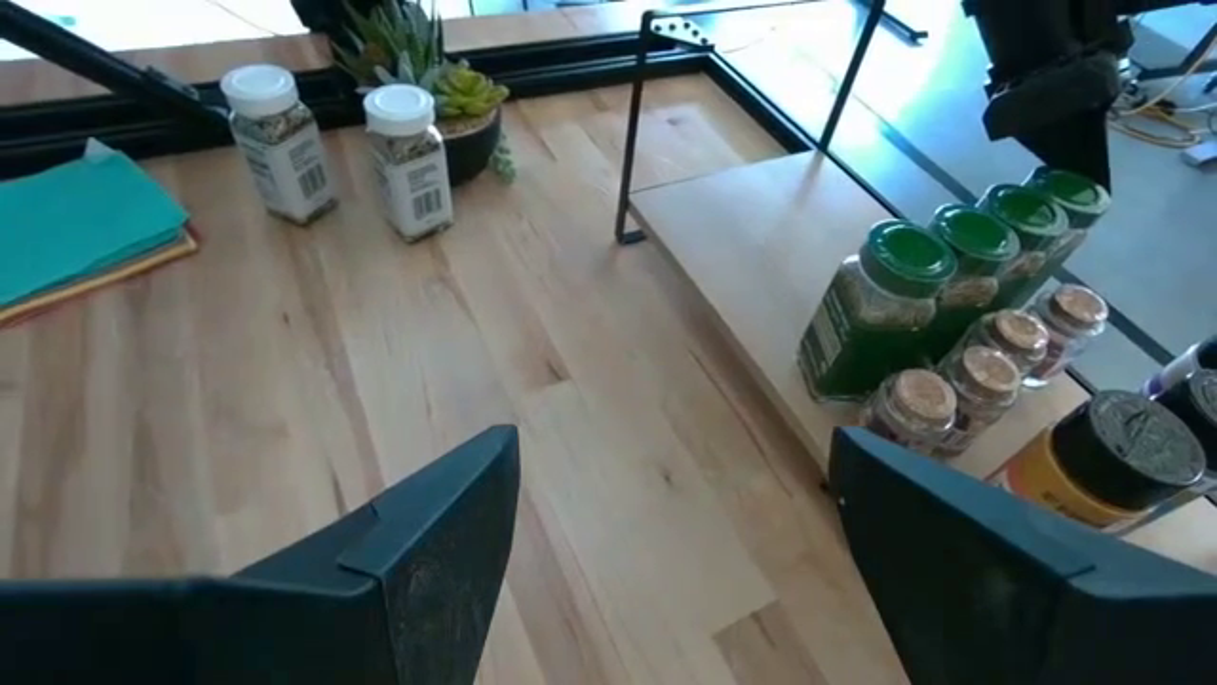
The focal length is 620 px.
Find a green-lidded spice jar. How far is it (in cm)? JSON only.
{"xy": [877, 311], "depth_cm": 31.4}
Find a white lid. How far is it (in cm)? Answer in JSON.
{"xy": [259, 84], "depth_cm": 40.4}
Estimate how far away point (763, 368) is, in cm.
38.3
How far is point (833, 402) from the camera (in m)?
0.372
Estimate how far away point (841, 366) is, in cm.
35.0
